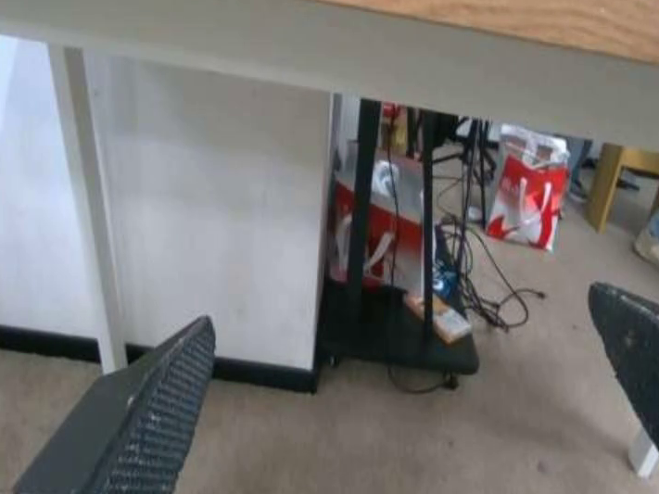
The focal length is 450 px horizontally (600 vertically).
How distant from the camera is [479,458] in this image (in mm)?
973

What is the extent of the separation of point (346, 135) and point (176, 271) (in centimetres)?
56.6

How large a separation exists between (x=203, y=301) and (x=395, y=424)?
48.4 centimetres

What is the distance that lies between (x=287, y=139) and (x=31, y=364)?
717 millimetres

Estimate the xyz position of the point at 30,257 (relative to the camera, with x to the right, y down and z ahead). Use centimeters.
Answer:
(-64.3, 1.8, 101.2)

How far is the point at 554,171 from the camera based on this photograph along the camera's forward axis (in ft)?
5.588

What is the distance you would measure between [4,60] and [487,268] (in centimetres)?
145.2

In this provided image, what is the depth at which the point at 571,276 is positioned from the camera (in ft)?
5.482

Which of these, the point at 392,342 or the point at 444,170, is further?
the point at 444,170

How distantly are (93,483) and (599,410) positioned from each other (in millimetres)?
1328

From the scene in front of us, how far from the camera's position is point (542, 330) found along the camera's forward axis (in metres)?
1.380

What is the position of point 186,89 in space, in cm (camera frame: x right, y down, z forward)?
(-26.4, -21.9, 87.2)

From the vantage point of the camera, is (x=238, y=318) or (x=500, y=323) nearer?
(x=238, y=318)

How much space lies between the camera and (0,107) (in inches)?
35.81

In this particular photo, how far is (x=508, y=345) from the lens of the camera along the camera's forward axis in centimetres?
130.2

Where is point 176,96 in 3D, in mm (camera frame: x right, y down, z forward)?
(-285, -210, 878)

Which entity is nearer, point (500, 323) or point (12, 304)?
point (12, 304)

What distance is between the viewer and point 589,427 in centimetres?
107.4

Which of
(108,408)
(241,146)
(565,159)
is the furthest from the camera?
(565,159)

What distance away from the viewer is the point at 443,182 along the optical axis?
88.22 inches

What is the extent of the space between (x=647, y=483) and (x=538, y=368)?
33.8 cm

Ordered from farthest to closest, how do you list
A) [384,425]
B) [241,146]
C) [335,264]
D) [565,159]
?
[565,159] → [335,264] → [384,425] → [241,146]

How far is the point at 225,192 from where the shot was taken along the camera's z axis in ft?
3.060
